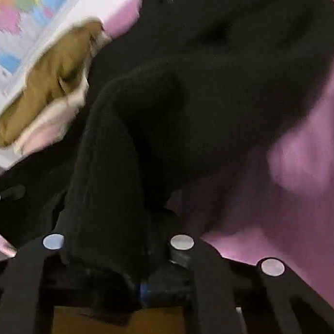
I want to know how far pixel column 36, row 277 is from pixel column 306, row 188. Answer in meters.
0.174 meters
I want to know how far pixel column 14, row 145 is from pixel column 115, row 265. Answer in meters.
0.768 meters
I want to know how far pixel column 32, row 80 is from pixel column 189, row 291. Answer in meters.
0.636 meters
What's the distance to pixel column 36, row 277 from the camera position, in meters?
0.067 meters
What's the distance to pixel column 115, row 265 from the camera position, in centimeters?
8.0 centimeters
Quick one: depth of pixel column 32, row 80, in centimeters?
59.1 centimeters
